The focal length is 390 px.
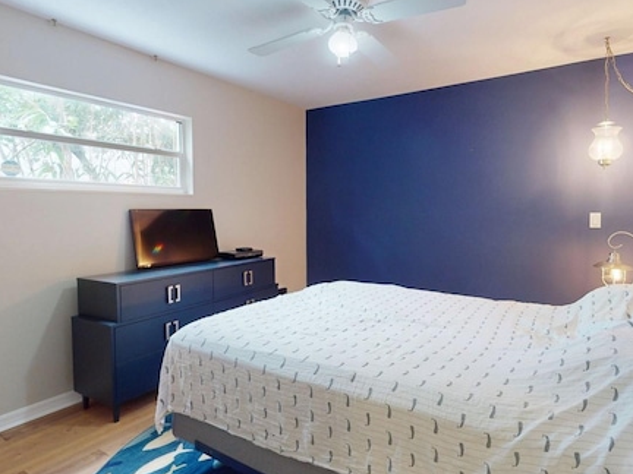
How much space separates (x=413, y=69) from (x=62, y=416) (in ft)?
11.8

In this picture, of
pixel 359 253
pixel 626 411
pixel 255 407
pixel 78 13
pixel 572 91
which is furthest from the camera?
pixel 359 253

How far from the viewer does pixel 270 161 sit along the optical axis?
14.0 ft

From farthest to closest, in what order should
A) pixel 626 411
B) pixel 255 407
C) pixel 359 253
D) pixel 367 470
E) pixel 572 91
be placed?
pixel 359 253 > pixel 572 91 > pixel 255 407 > pixel 367 470 > pixel 626 411

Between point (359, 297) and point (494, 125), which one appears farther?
point (494, 125)

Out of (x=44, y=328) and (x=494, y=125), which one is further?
(x=494, y=125)

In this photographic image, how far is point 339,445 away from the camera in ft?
4.65

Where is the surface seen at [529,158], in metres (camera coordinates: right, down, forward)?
(1.89, -0.70, 3.33)

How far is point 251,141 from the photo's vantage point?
4.03m

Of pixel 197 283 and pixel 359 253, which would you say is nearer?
pixel 197 283

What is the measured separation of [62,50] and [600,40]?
12.0 feet

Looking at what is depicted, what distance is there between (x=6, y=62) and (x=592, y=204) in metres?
4.24

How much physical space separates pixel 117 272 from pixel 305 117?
2.78 m

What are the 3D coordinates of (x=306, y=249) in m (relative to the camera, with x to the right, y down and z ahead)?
(-0.10, 0.14, 4.84)

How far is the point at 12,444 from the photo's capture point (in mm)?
2338

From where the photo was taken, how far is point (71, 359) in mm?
2774

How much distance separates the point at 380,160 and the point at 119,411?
316cm

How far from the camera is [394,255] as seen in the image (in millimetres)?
4159

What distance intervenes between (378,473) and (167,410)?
111 cm

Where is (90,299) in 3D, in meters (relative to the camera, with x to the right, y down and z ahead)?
(-1.46, 0.40, 2.65)

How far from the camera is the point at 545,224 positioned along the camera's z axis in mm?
3295

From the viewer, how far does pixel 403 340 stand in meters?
1.76

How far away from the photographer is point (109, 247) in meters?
2.93
